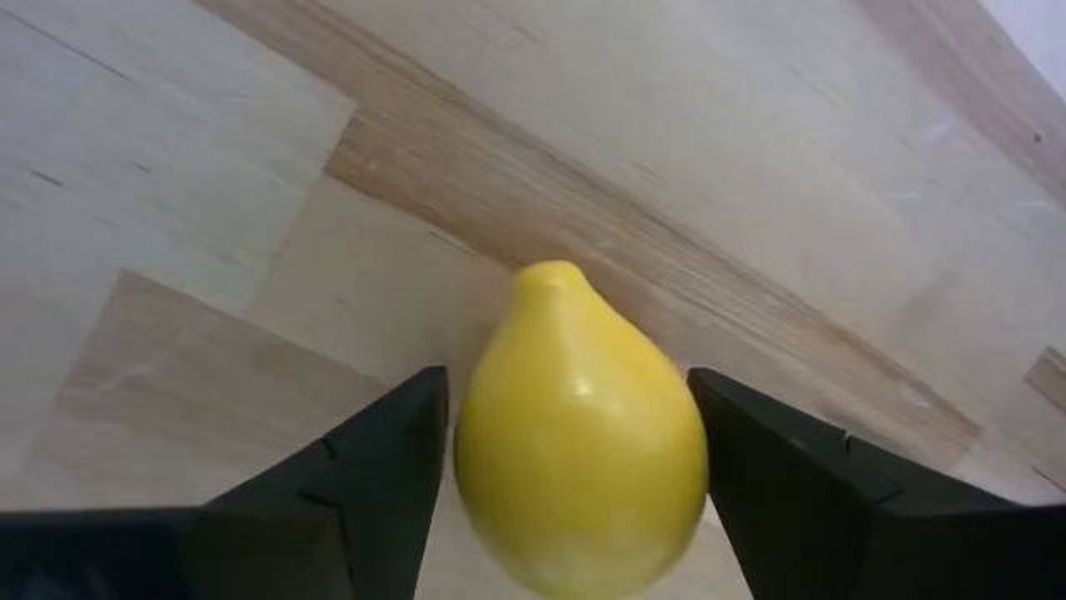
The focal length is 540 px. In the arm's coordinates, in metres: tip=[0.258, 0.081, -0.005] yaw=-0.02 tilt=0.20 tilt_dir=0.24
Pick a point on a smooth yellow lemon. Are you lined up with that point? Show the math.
Smooth yellow lemon: at (582, 437)
Going straight down, the gripper lands at: (581, 391)
Error right in the picture ≈ -0.008 m
Error up in the picture ≈ 0.008 m (as if seen from straight overhead; perspective puts the point's pixel below the landing spot)
Picture right, in the arm's axes = (cos(yaw), sin(yaw)) = (cos(-0.02), sin(-0.02)) = (1.000, -0.020)
Picture up, in the arm's axes = (-sin(yaw), cos(yaw)) = (0.020, 1.000)
Move = error right · picture right + error up · picture up = -0.008 · (1.000, -0.020) + 0.008 · (0.020, 1.000) = (-0.008, 0.008) m
Goal = tip + move = (0.258, 0.081) + (-0.008, 0.008) = (0.250, 0.089) m
Distance to move = √((-0.008)² + 0.008²) = 0.011 m
Lined up (within 0.02 m)? 0.011 < 0.02, so yes
